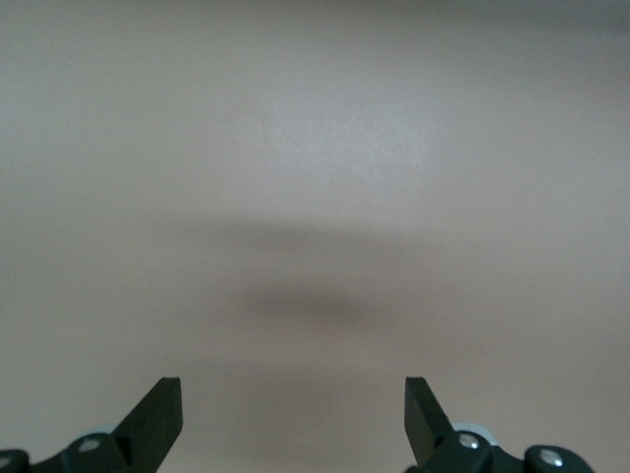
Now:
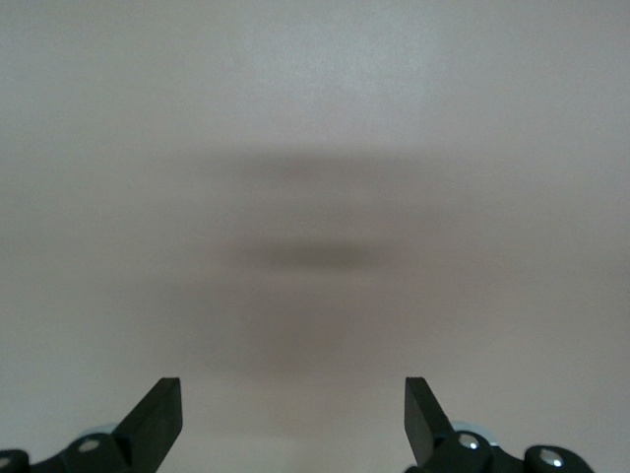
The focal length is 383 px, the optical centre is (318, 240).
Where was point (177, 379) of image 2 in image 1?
on the gripper
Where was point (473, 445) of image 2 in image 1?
on the gripper
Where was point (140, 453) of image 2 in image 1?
on the gripper
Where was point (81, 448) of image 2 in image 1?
on the gripper
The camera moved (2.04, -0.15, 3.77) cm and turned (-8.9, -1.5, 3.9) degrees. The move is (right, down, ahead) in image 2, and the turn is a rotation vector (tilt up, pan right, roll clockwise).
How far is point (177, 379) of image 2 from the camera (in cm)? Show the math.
Match in image 1: it moves with the camera, so can't triangulate
Depth by eye: about 15.3 cm
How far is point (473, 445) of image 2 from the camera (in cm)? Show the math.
Match in image 1: it moves with the camera, so can't triangulate
Depth by eye: about 10.1 cm
